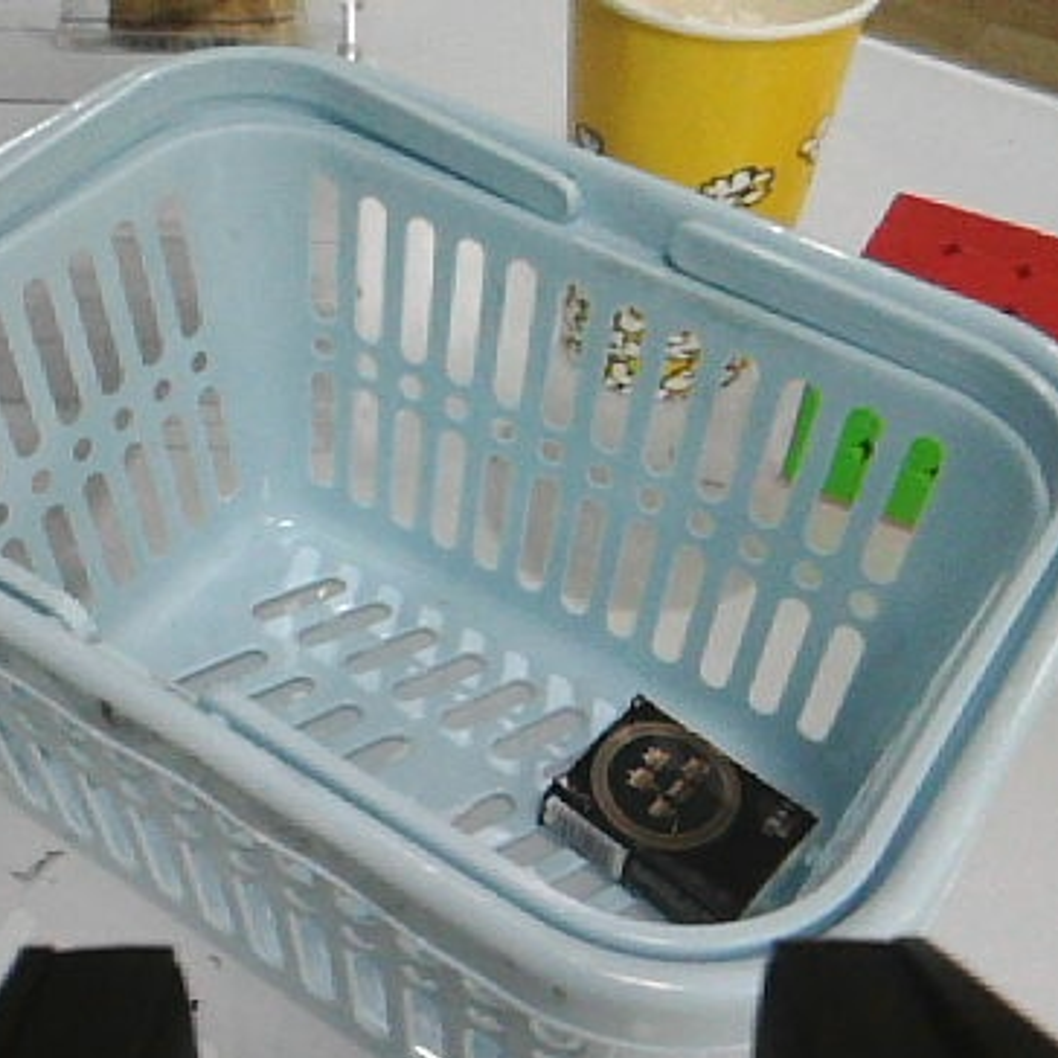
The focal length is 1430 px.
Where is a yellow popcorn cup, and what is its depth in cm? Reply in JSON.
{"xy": [719, 103], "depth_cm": 51.0}
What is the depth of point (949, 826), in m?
0.28
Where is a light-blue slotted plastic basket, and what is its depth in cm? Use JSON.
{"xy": [297, 434], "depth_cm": 53.3}
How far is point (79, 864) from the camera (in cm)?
47.5
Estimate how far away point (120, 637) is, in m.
0.52
